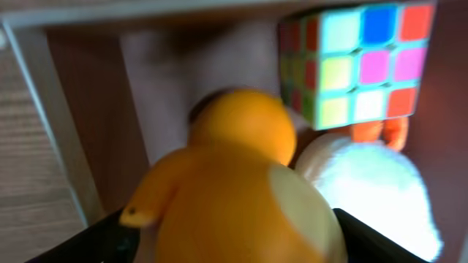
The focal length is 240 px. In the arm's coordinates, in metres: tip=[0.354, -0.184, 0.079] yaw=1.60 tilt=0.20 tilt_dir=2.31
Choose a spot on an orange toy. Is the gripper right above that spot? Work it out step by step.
Orange toy: pixel (239, 212)
Spot straight below the gripper: (216, 140)
Gap right in the image ≈ -0.002 m
Gap up in the image ≈ 0.021 m (measured parallel to the ground, though from here the point appears below the landing spot)
Image right, in the arm's axes = (cos(yaw), sin(yaw)) = (cos(1.60), sin(1.60)) = (-0.029, 1.000)
Image up, in the arm's axes = (-sin(yaw), cos(yaw)) = (-1.000, -0.029)
Move = gap right * image right + gap up * image up = -0.002 * (-0.029, 1.000) + 0.021 * (-1.000, -0.029) = (-0.021, -0.003) m
Goal = tip + move = (0.354, -0.184) + (-0.021, -0.003) = (0.333, -0.187) m
Distance to move = sqrt((-0.021)^2 + (-0.003)^2) = 0.021 m
Lined up (within 0.02 m)? 0.021 >= 0.02, so no
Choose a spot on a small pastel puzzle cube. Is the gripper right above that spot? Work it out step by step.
Small pastel puzzle cube: pixel (353, 48)
Spot straight below the gripper: (216, 140)
Gap right in the image ≈ 0.063 m
Gap up in the image ≈ 0.064 m
Image right, in the arm's axes = (cos(yaw), sin(yaw)) = (cos(1.60), sin(1.60)) = (-0.029, 1.000)
Image up, in the arm's axes = (-sin(yaw), cos(yaw)) = (-1.000, -0.029)
Move = gap right * image right + gap up * image up = 0.063 * (-0.029, 1.000) + 0.064 * (-1.000, -0.029) = (-0.066, 0.061) m
Goal = tip + move = (0.354, -0.184) + (-0.066, 0.061) = (0.288, -0.123) m
Distance to move = sqrt((-0.066)^2 + 0.061^2) = 0.090 m
Lined up (within 0.02 m)? 0.090 >= 0.02, so no
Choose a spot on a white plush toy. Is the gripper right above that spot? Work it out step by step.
White plush toy: pixel (363, 175)
Spot straight below the gripper: (216, 140)
Gap right in the image ≈ 0.077 m
Gap up in the image ≈ -0.002 m
Image right, in the arm's axes = (cos(yaw), sin(yaw)) = (cos(1.60), sin(1.60)) = (-0.029, 1.000)
Image up, in the arm's axes = (-sin(yaw), cos(yaw)) = (-1.000, -0.029)
Move = gap right * image right + gap up * image up = 0.077 * (-0.029, 1.000) + (-0.002) * (-1.000, -0.029) = (0.000, 0.077) m
Goal = tip + move = (0.354, -0.184) + (0.000, 0.077) = (0.354, -0.107) m
Distance to move = sqrt(0.000^2 + 0.077^2) = 0.077 m
Lined up (within 0.02 m)? 0.077 >= 0.02, so no
